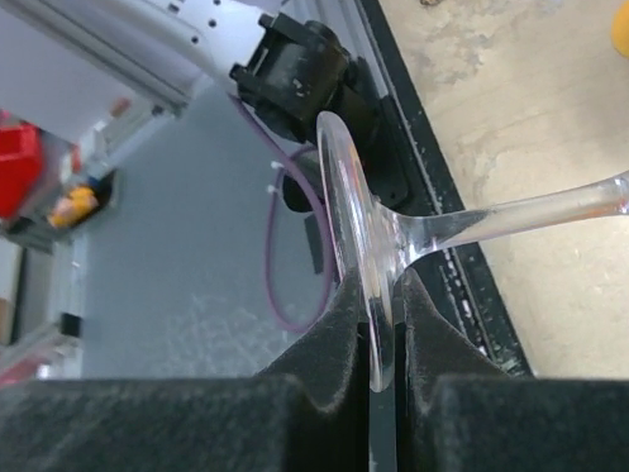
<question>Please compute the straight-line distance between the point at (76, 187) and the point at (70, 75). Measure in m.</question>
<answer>0.194m</answer>
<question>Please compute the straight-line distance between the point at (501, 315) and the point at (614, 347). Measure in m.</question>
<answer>0.081m</answer>
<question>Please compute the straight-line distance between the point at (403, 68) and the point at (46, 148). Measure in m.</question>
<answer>0.868m</answer>
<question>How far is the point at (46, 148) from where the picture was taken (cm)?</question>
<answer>115.9cm</answer>
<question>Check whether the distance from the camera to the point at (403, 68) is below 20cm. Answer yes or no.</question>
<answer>no</answer>
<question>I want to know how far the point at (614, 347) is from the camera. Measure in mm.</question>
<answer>328mm</answer>
